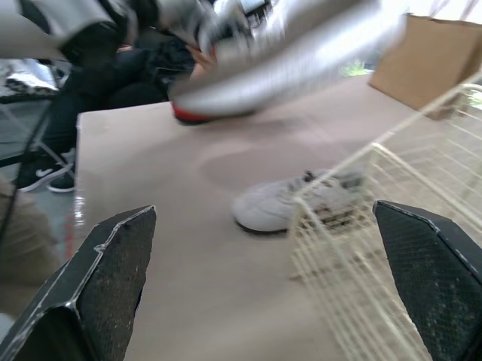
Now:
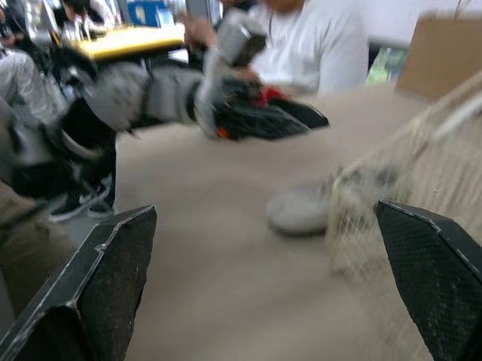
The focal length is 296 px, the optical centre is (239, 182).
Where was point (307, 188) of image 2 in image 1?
[273, 190]
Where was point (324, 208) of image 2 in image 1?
[288, 212]
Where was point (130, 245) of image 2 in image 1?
on the gripper
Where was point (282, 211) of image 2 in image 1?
[247, 212]
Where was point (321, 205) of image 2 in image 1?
[286, 209]
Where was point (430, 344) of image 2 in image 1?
on the gripper
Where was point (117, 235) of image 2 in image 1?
on the gripper
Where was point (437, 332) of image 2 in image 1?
on the gripper
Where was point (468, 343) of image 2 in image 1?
on the gripper
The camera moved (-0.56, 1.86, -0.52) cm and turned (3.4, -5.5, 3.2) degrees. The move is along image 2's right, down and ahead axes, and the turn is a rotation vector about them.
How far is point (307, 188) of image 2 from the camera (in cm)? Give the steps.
Match in image 1: (273, 190)
Lens distortion: small
With the camera's turn undone = (273, 190) rotated by (-3.4, 5.5, -3.2) degrees = (303, 205)
Shift in y = 205 - 188 = 17 px
Pixels from centre = 205 - 182 = 23 px
Depth = (focal length · move down - pixels from centre · move ahead) / shift = (296 · 1.86 - 23 · (-0.52)) / 17 = (550.56 - (-11.96)) / 17 = 562.52 / 17 = 33.1 cm
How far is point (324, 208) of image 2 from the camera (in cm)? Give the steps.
Match in image 1: (288, 212)
Lens distortion: small
With the camera's turn undone = (288, 212) rotated by (-3.4, 5.5, -3.2) degrees = (320, 227)
Shift in y = 227 - 208 = 19 px
Pixels from centre = 227 - 182 = 45 px
Depth = (focal length · move down - pixels from centre · move ahead) / shift = (296 · 1.86 - 45 · (-0.52)) / 19 = (550.56 - (-23.4)) / 19 = 573.96 / 19 = 30.2 cm
